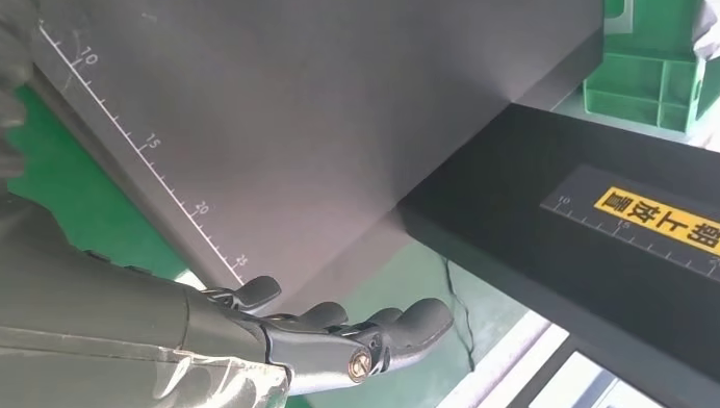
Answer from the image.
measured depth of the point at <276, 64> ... 208 millimeters
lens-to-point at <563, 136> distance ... 286 millimeters
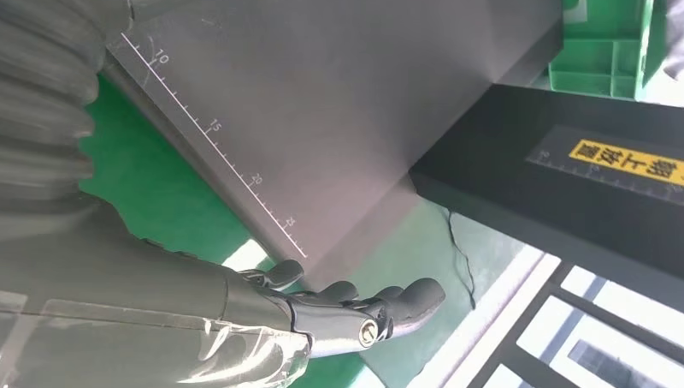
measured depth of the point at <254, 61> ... 197 millimeters
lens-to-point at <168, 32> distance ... 170 millimeters
